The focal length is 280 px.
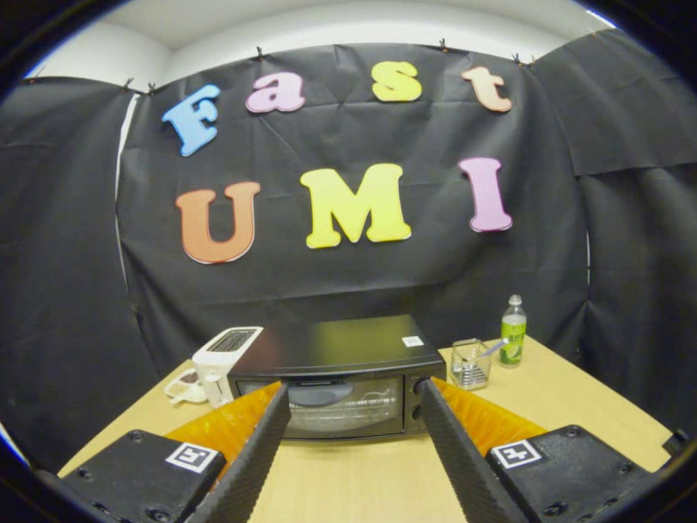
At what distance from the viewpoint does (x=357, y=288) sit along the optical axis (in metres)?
0.869

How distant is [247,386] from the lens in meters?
0.345

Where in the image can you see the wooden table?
(357, 497)

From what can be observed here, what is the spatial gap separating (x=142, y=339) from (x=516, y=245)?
1443 mm

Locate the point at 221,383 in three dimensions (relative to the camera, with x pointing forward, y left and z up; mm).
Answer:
(439, 239, -253)

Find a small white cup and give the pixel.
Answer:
(185, 387)

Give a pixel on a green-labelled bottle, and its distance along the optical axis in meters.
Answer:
[512, 332], 0.528 meters

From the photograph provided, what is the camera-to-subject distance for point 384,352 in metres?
0.395

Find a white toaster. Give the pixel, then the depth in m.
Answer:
(222, 361), 0.453 m

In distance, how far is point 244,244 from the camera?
2.923ft

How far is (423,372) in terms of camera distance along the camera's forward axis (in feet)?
1.101

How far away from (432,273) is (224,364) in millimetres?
668

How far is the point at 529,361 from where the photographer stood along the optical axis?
54.5 centimetres

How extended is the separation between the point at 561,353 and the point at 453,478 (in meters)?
1.106

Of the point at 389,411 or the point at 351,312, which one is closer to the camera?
the point at 389,411

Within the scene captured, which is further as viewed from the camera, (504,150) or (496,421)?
(504,150)

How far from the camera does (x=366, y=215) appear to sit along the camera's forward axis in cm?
90.9

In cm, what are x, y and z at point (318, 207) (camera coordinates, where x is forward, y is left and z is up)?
(91.7, 10.0, 20.5)

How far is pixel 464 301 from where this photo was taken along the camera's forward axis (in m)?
0.859

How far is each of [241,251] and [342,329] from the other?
1.756 feet

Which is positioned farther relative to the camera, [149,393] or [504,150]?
[504,150]

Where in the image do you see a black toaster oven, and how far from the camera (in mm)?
(339, 377), 343 mm

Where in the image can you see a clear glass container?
[469,364]
